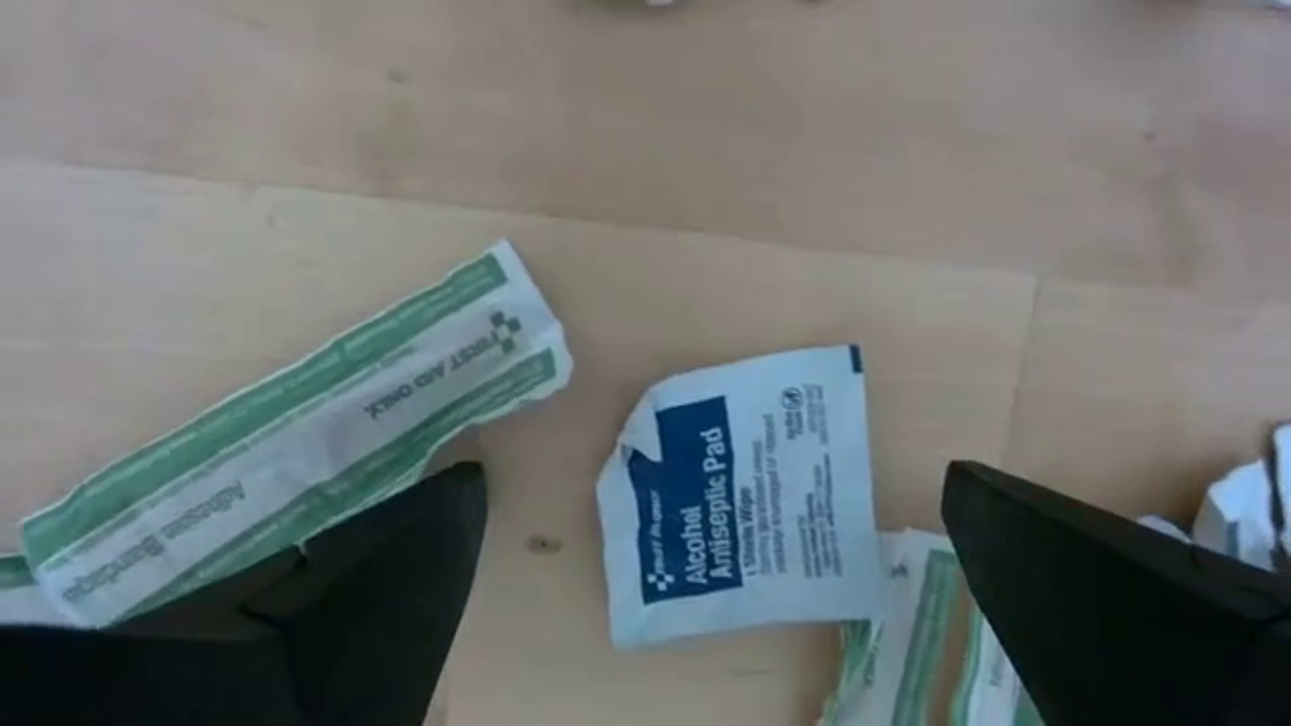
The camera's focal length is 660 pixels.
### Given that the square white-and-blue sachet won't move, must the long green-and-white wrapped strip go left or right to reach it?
right

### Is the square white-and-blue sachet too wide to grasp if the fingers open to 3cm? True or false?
true

